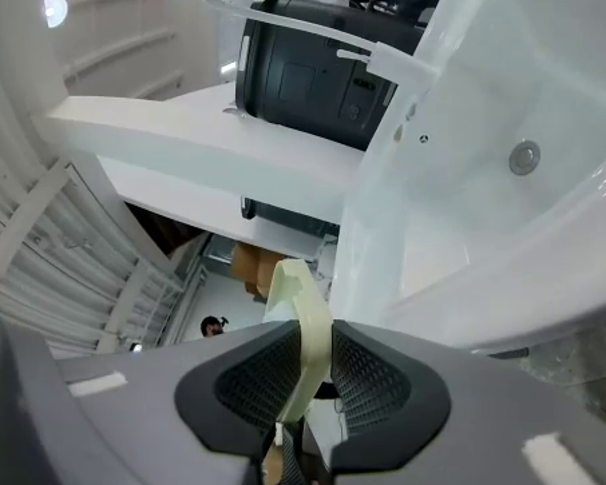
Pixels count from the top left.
Out of pixel [335, 179] and pixel [406, 60], closest to the camera is pixel [406, 60].
The range from the camera to pixel [229, 299] is 376 cm.
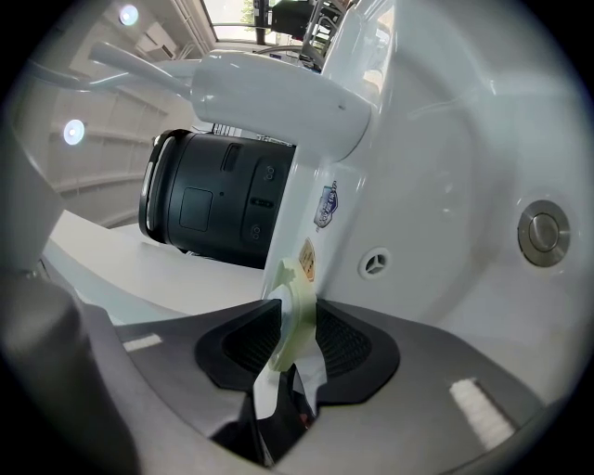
Out of pixel [303, 139] and pixel [297, 243], closest to the camera is pixel [303, 139].
The range from the camera to pixel [395, 134] is 6 cm.
